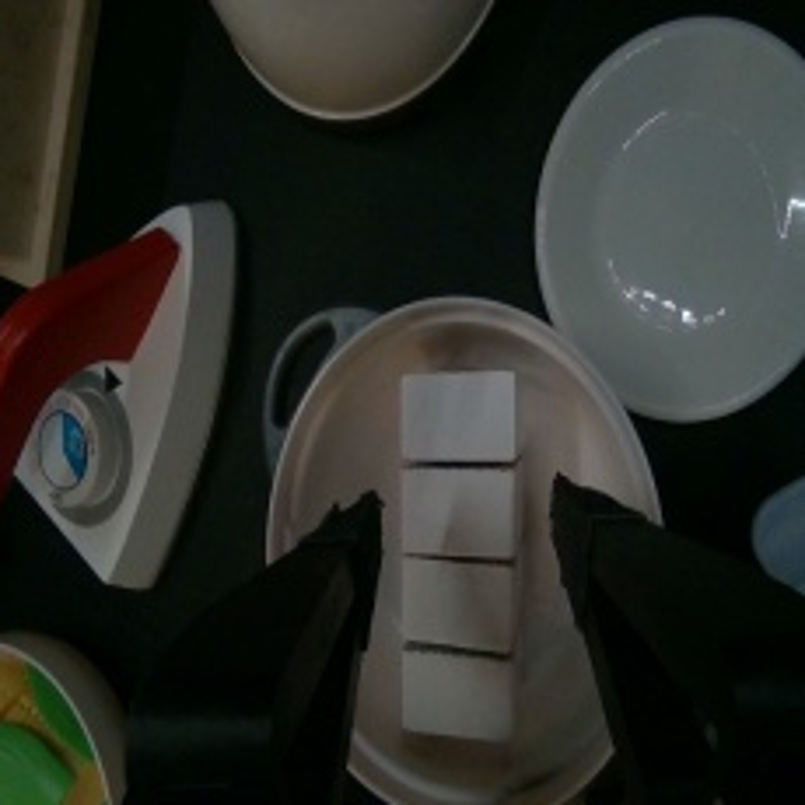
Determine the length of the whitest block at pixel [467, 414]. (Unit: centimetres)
3.4 centimetres
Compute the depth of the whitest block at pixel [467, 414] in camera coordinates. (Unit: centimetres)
16.6 centimetres
